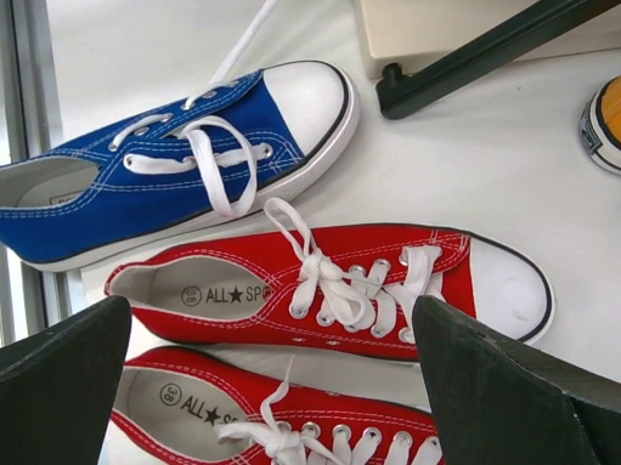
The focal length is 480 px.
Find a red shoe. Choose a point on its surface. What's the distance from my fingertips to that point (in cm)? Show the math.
Where the fingertips would meet: at (269, 310), depth ≈ 14.9 cm
Red shoe: at (248, 289), depth ≈ 30.3 cm
Forward = object depth − fingertip depth = 30.3 − 14.9 = 15.4 cm
Right of the fingertips ≈ -1.7 cm
Down from the fingertips ≈ 0.8 cm
Distance = √(forward² + right² + down²) = √(15.4² + (-1.7)² + 0.8²) = 15.5 cm
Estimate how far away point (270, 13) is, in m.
0.375
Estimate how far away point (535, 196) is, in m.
0.323
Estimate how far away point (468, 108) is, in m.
0.343
